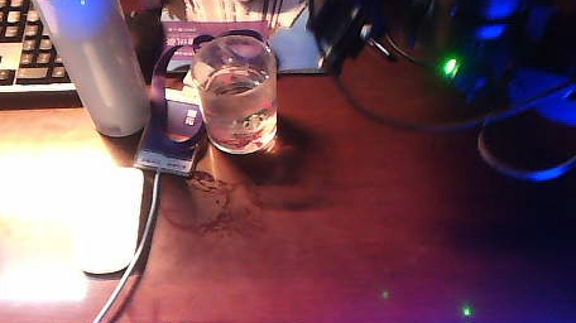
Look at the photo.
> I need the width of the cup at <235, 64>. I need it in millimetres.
70 millimetres
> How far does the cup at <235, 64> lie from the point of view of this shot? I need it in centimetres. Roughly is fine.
53 centimetres
